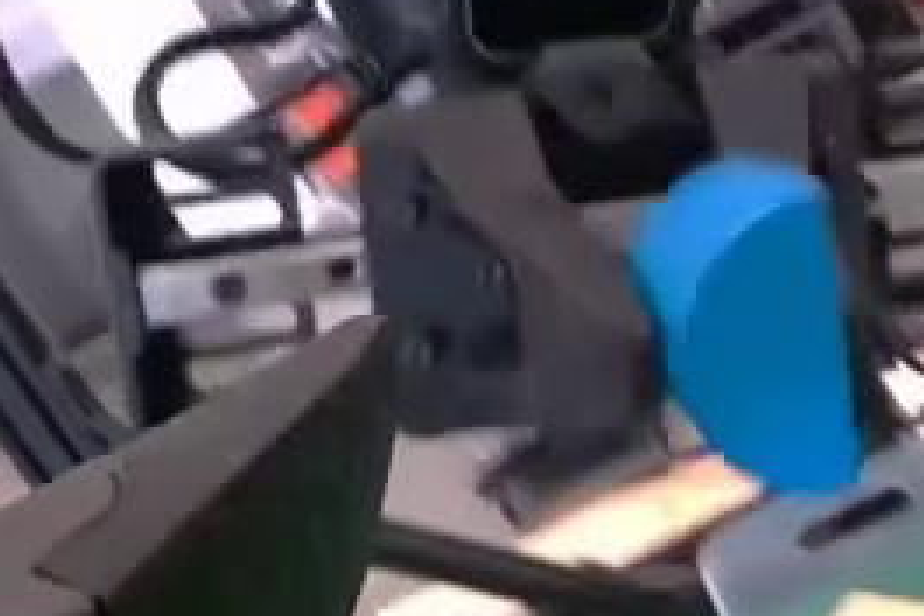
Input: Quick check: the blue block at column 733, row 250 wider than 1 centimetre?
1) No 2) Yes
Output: 2)
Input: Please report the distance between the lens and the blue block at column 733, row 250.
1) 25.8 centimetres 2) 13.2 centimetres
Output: 2)
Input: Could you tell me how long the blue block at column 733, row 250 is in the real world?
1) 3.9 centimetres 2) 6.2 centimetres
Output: 1)
